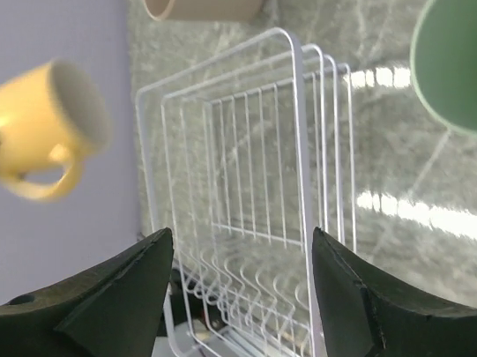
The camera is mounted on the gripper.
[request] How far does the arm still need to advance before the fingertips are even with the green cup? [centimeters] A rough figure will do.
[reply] roughly 11 centimeters
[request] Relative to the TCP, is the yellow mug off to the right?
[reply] no
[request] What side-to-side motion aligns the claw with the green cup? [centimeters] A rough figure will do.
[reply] right: 13 centimeters
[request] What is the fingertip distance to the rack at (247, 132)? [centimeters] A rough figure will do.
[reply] roughly 36 centimeters
